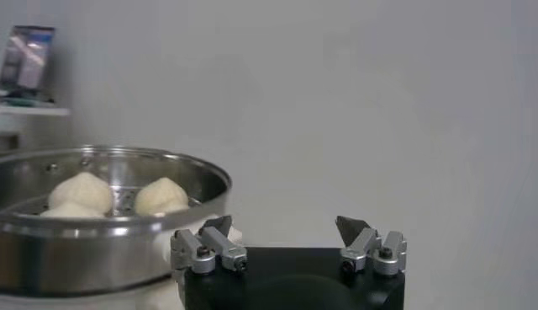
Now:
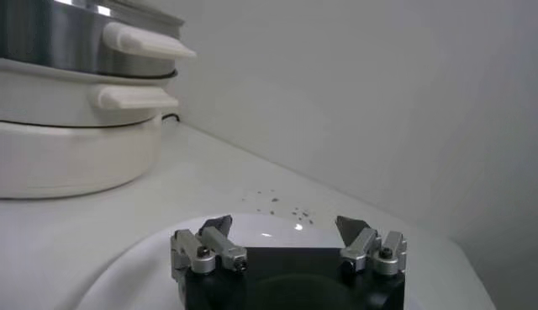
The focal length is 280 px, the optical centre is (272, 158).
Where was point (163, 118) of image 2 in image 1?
hidden
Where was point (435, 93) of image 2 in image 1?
out of view
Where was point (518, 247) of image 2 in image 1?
out of view
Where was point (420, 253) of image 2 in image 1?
out of view
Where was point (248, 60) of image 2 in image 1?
[306, 184]
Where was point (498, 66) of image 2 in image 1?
out of view
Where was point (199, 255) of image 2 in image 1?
on the gripper
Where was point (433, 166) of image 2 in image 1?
out of view
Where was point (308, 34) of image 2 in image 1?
[368, 158]
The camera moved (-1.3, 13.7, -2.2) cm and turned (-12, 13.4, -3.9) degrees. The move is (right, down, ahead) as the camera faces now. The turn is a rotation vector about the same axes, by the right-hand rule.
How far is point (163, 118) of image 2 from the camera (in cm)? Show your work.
Same point in image 1: hidden, so can't triangulate
Estimated depth ≈ 63.9 cm
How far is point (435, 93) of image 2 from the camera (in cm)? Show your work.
Same point in image 1: out of view, so can't triangulate
Estimated depth ≈ 46.0 cm
